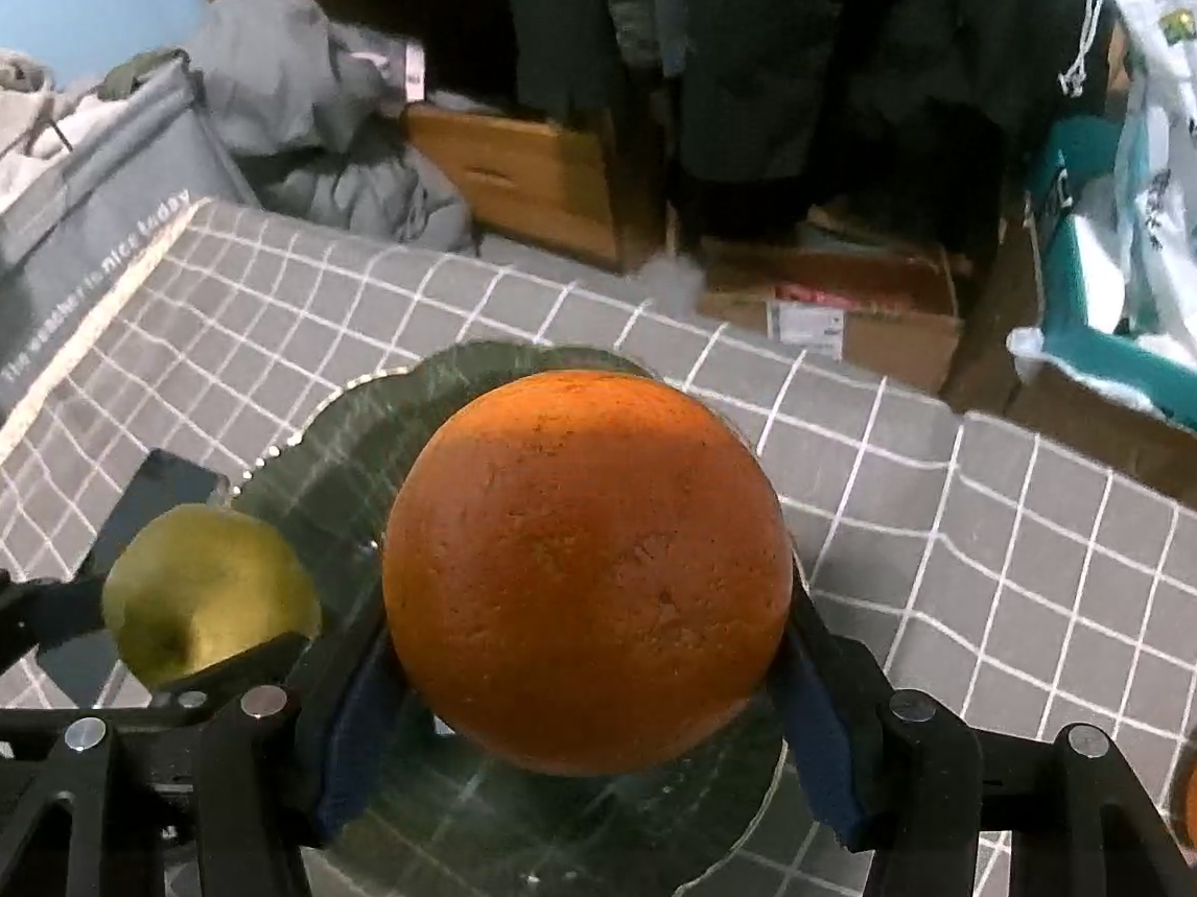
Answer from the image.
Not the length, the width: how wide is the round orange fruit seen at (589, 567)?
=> Approximately 0.062 meters
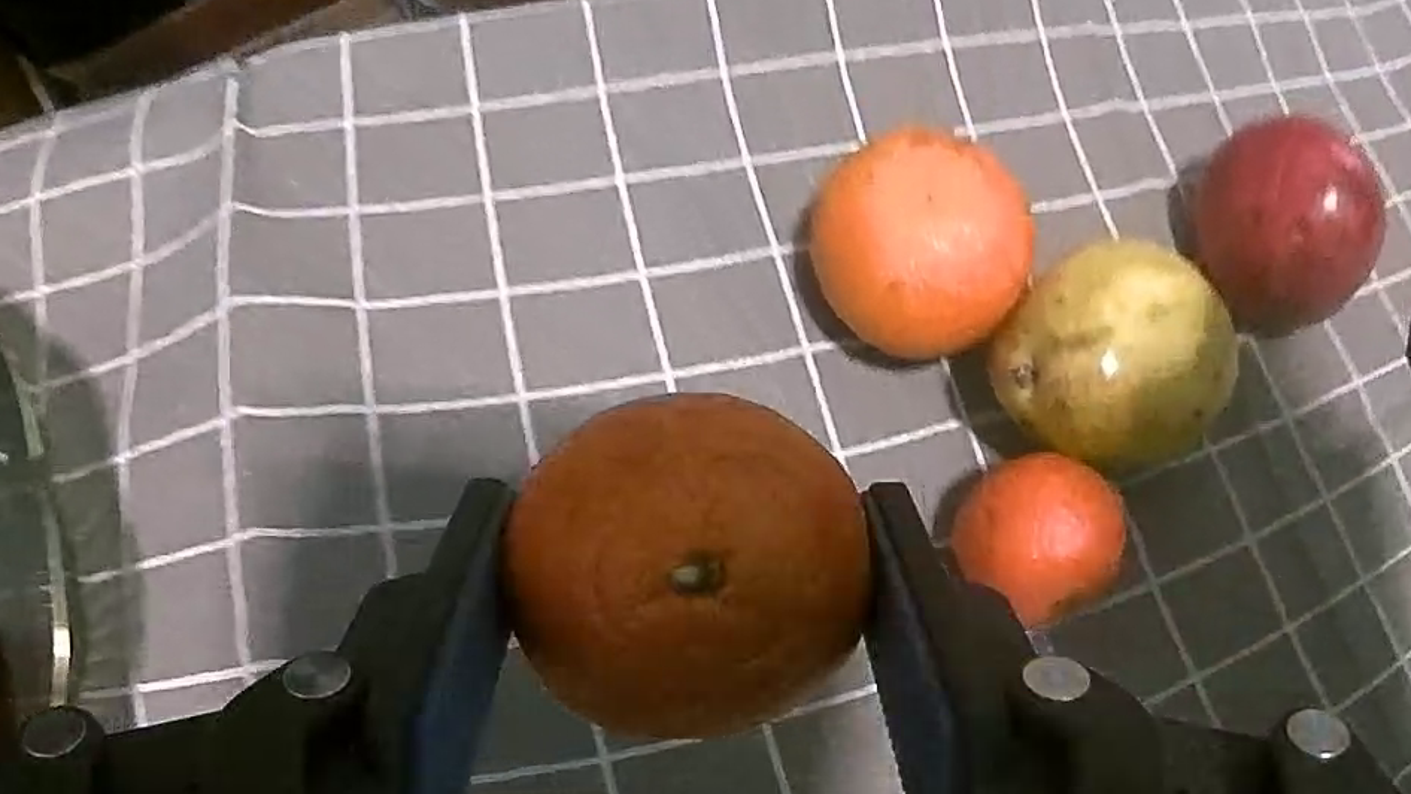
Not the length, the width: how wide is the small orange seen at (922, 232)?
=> Approximately 0.060 meters
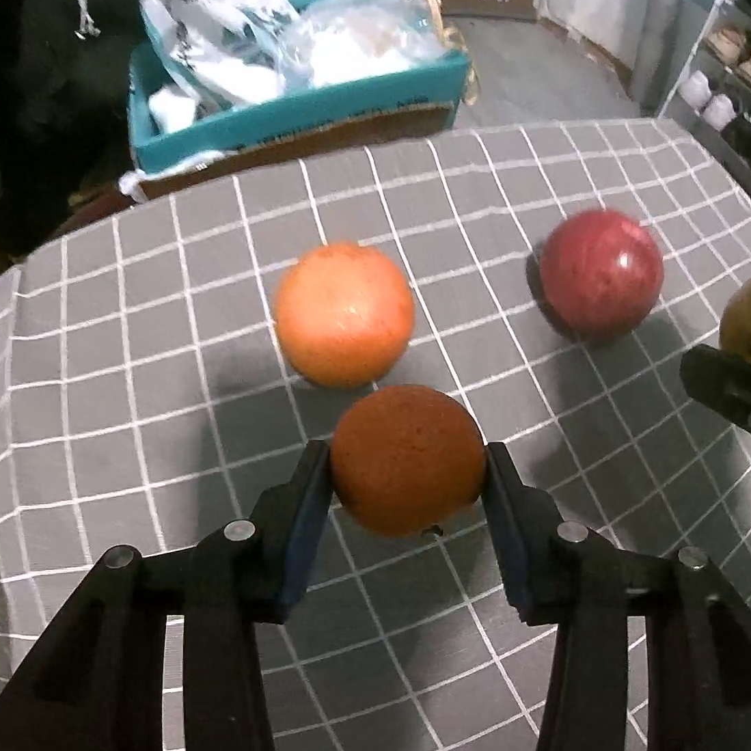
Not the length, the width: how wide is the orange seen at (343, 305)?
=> Approximately 0.059 meters
